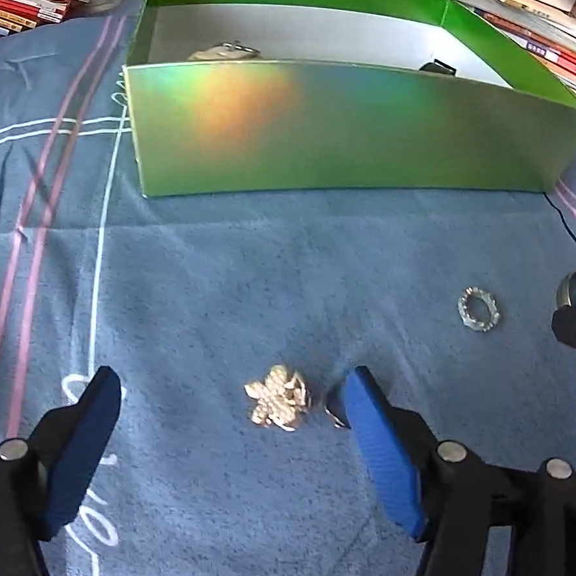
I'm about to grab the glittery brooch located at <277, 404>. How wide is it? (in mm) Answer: 19
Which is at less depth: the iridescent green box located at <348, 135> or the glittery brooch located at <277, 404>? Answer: glittery brooch
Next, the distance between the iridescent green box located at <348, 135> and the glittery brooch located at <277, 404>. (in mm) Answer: 122
